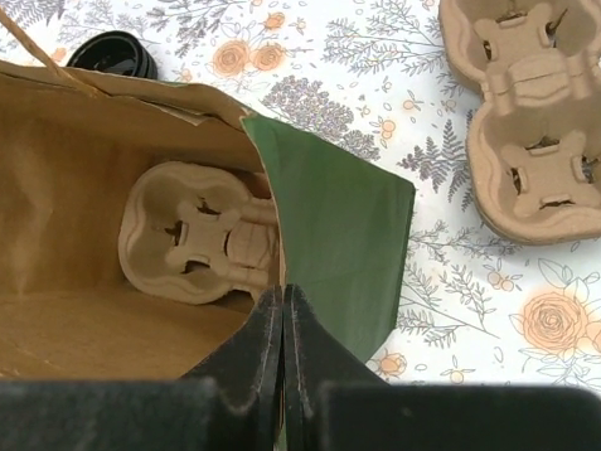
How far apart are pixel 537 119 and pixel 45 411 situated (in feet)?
1.182

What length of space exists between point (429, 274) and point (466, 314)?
0.040m

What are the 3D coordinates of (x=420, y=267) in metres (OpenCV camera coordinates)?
(0.092, 0.032, 0.382)

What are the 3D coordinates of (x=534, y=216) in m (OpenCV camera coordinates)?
(0.155, -0.006, 0.331)

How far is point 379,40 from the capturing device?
0.440 m

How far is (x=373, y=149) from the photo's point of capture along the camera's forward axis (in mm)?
418

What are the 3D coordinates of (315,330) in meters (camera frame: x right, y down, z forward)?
(0.003, 0.022, 0.106)

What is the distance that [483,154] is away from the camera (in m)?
0.327

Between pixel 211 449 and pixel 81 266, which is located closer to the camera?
pixel 211 449

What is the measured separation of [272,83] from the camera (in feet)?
1.528

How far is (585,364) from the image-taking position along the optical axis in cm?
33.2

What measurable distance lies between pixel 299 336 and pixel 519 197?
300 millimetres

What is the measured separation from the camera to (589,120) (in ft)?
1.094

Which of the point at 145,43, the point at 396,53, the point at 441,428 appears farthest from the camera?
the point at 145,43

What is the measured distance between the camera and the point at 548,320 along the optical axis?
0.345 meters

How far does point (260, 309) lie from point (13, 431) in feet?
0.297

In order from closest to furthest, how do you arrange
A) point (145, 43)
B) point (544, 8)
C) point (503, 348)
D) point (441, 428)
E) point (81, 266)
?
point (441, 428)
point (81, 266)
point (503, 348)
point (544, 8)
point (145, 43)

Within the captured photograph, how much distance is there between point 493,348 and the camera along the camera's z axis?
0.352 meters

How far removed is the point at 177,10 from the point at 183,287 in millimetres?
334

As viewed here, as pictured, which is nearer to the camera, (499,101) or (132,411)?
(132,411)

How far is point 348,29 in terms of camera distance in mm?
453

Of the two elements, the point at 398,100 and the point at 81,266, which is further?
the point at 398,100

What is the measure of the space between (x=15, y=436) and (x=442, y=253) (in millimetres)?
370
